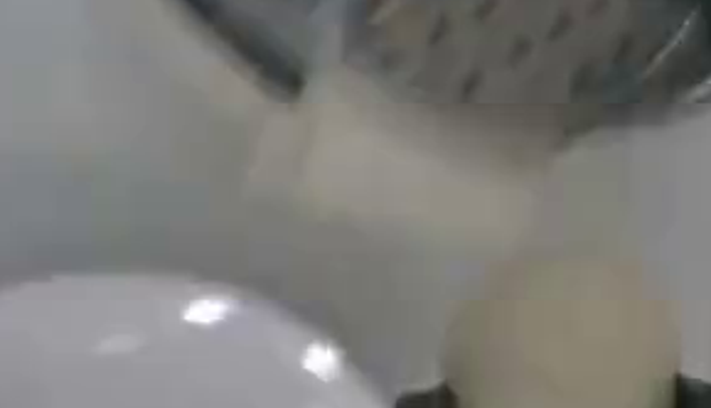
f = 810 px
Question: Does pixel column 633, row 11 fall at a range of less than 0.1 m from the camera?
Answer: no

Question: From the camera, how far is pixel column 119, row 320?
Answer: 0.401 m

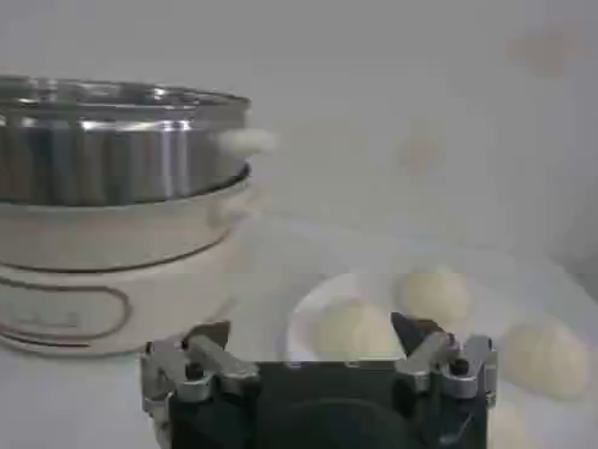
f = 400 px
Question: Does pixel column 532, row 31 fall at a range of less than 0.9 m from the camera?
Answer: yes

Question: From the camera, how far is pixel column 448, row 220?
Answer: 0.716 m

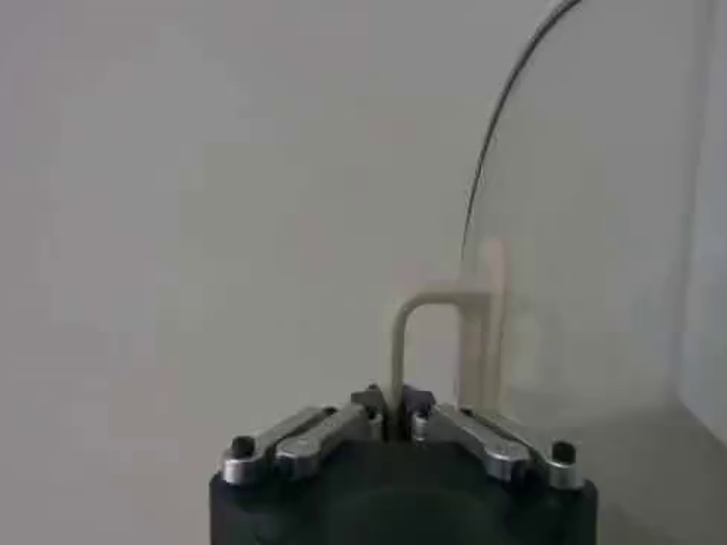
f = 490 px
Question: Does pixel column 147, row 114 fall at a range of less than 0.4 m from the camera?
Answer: no

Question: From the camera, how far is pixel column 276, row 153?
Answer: 0.518 m

